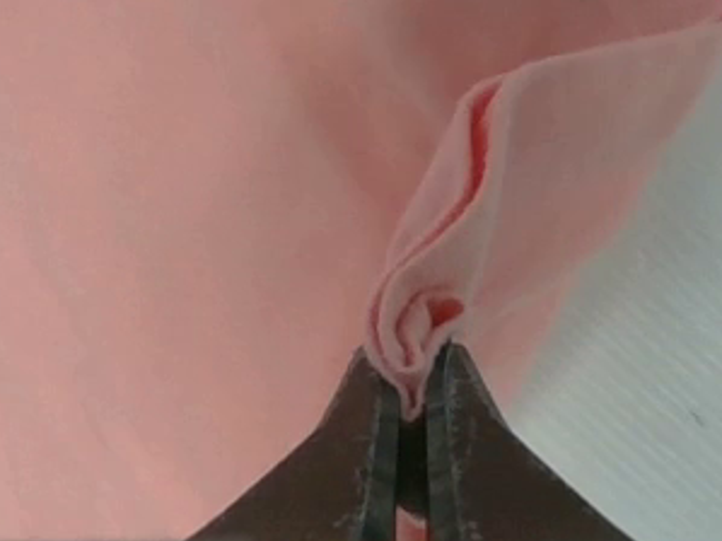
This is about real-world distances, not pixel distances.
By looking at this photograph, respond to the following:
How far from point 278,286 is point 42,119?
6.8cm

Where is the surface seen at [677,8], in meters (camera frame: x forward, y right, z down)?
(0.187, 0.057, -0.049)

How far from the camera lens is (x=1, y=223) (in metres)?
0.270

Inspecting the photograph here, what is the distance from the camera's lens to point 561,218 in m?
0.207

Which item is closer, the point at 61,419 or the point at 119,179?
the point at 119,179

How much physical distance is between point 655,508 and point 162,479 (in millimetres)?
133

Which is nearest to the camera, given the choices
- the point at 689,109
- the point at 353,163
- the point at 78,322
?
the point at 689,109

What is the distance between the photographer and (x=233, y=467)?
0.923ft

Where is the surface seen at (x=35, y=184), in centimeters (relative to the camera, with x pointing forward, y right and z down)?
(26.0, -8.0, -2.2)

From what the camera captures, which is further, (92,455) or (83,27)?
(92,455)

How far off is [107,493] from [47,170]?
99 mm

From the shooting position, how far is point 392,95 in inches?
8.49

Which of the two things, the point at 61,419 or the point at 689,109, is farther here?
the point at 61,419

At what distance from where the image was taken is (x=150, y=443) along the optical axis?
287mm

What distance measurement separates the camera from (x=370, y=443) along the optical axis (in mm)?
104

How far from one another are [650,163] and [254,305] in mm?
102

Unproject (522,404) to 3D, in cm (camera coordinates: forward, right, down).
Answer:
(24.0, 3.6, 3.0)

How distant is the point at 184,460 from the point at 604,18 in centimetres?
16.4

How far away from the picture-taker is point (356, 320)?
246 millimetres

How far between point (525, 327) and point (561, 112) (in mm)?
52

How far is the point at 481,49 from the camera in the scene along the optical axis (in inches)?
8.05

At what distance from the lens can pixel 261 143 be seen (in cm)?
23.2

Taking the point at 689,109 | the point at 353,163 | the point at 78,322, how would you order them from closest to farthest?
the point at 689,109, the point at 353,163, the point at 78,322
